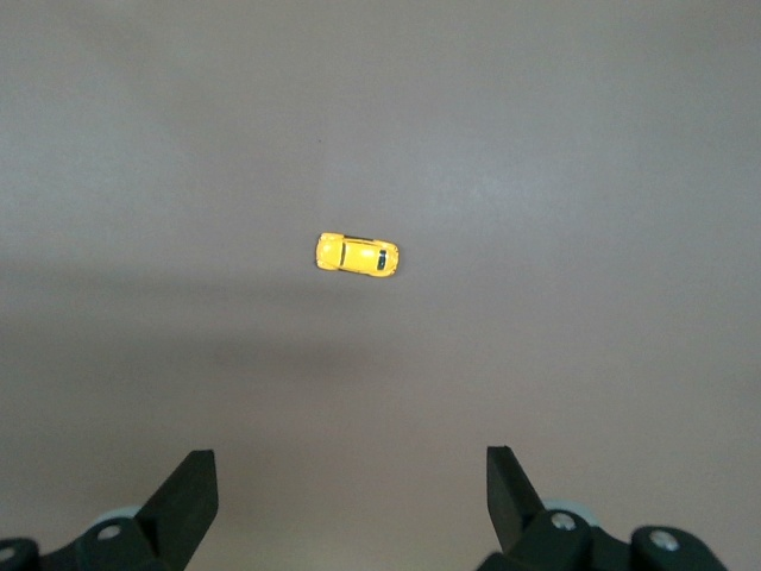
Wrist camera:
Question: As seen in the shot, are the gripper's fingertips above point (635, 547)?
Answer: Yes.

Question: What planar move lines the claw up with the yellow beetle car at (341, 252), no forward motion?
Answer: Left by 38mm; up by 54mm.

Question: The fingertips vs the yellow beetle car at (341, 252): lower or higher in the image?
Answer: Lower.

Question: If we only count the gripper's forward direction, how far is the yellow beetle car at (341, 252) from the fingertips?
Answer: 433mm.

